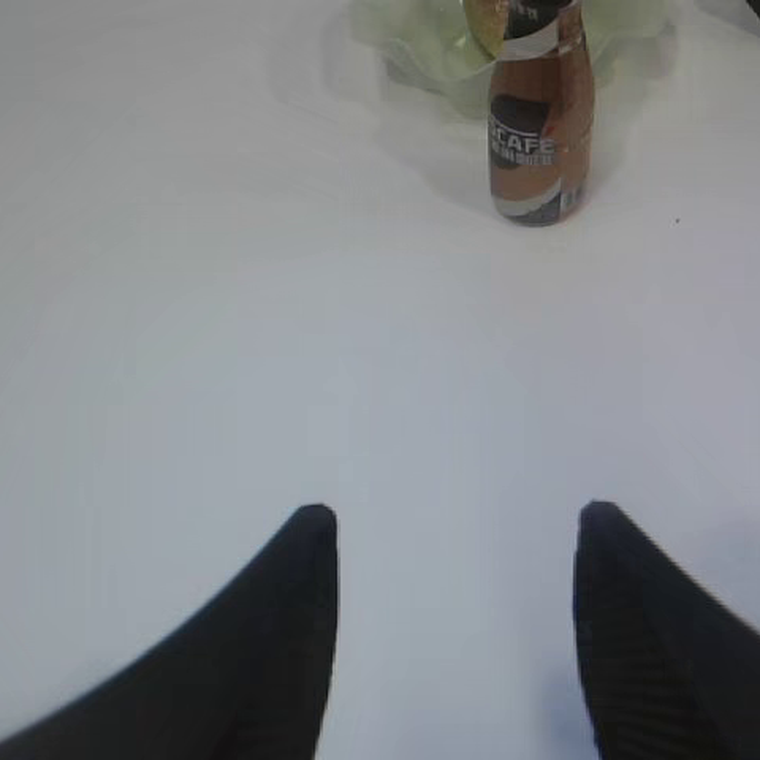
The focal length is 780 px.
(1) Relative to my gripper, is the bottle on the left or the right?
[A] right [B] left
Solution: A
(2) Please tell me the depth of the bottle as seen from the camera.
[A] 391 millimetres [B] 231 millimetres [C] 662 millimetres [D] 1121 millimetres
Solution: A
